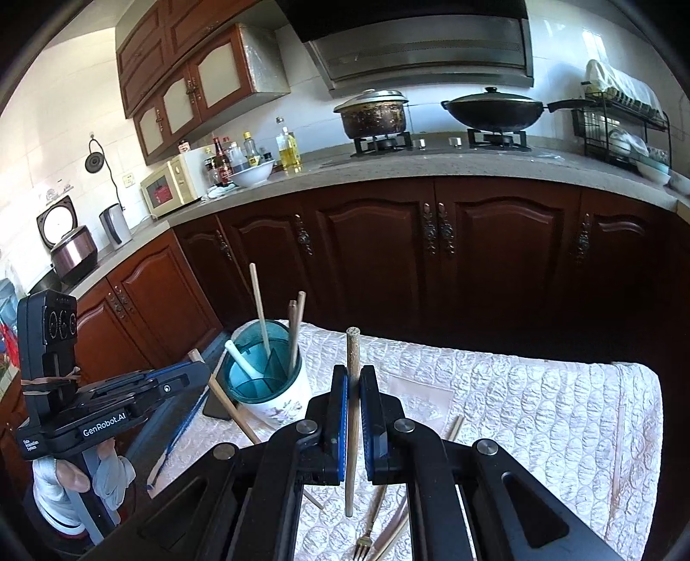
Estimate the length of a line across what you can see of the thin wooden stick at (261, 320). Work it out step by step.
Actual span ≈ 14.6 cm
Edges: (251, 262), (268, 358)
Span in the image = sqrt((268 - 251)^2 + (358 - 262)^2) = 97 px
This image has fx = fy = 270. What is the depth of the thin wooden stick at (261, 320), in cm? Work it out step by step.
Distance = focal length * actual span / span in the image = 270 * 14.6 / 97 = 40.6 cm
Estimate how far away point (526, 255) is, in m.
0.59
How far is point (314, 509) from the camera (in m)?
0.28
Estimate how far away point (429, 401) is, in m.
0.36
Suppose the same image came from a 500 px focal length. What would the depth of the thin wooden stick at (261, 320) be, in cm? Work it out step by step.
Distance = focal length * actual span / span in the image = 500 * 14.6 / 97 = 75.3 cm
